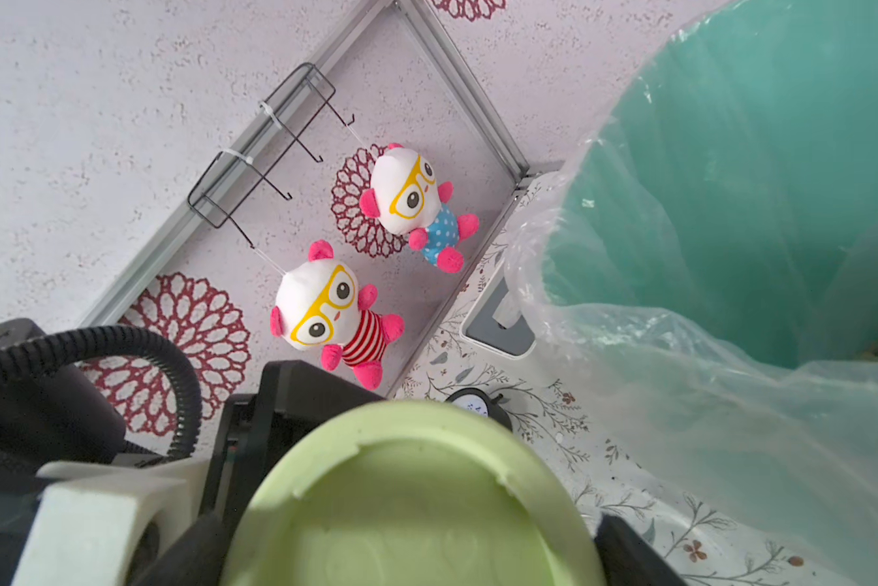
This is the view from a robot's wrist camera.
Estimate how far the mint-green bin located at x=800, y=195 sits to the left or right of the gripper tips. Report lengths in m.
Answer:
Looks like 0.243 m to the right.
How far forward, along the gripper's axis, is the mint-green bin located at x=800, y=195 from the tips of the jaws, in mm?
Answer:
Looks like 211 mm.
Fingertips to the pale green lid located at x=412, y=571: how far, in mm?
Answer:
About 10 mm straight-line.
